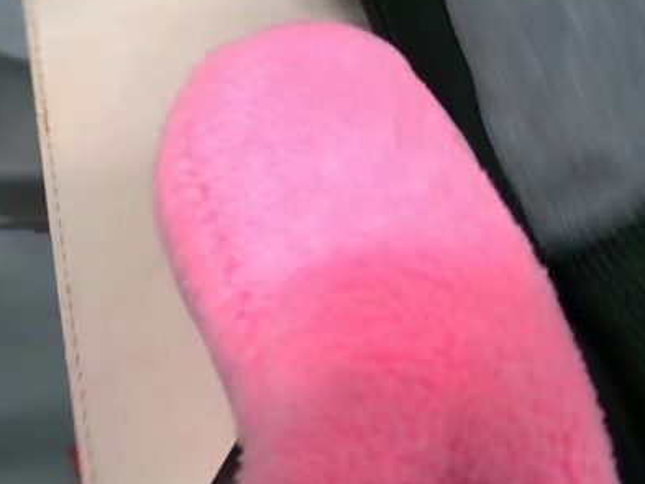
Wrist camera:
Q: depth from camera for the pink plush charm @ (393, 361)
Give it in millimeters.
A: Around 55 millimeters
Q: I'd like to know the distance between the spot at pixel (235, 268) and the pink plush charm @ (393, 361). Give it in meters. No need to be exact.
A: Around 0.02 meters
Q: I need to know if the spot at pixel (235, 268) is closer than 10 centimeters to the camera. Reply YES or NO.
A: YES
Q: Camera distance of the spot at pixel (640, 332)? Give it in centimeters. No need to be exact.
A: Around 8 centimeters
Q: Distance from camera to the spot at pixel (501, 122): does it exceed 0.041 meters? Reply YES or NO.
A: YES
